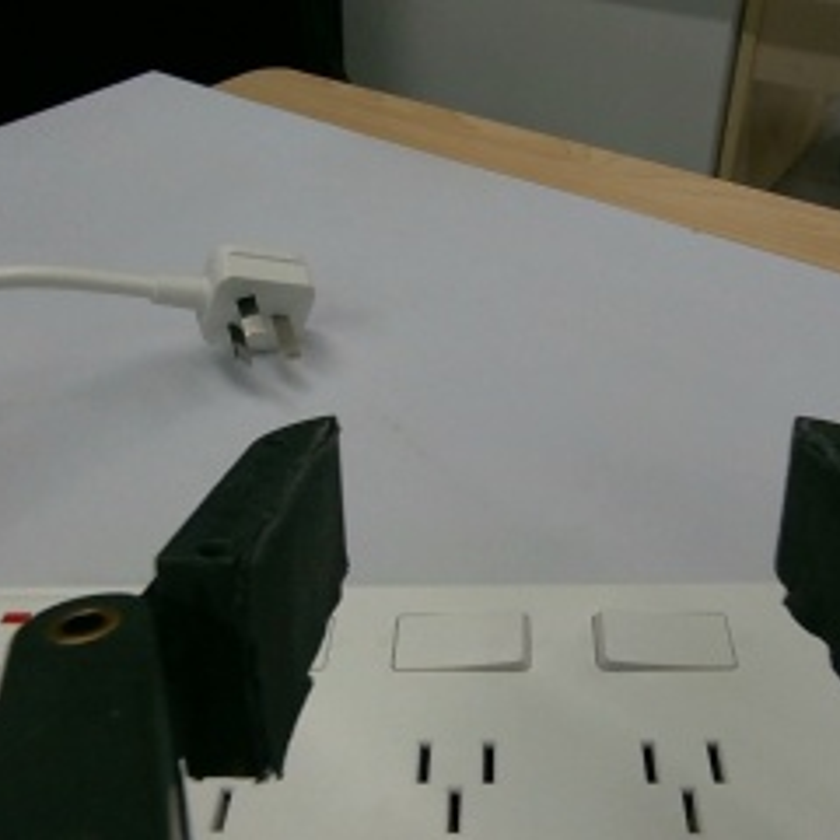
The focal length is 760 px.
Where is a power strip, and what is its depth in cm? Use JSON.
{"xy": [561, 712], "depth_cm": 15.4}
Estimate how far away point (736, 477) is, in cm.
23.3
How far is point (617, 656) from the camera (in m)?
0.161
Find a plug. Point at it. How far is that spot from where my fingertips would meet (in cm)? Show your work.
Where the fingertips would meet: pixel (556, 463), depth ~ 11.2 cm
Plug: pixel (257, 306), depth ~ 26.3 cm
Forward = object depth - fingertip depth = 26.3 - 11.2 = 15.1 cm
Right of the fingertips ~ -9.1 cm
Down from the fingertips ~ -4.6 cm
Total distance = sqrt(forward**2 + right**2 + down**2) = sqrt(15.1**2 + (-9.1)**2 + (-4.6)**2) = 18.2 cm
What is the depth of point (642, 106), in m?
1.374
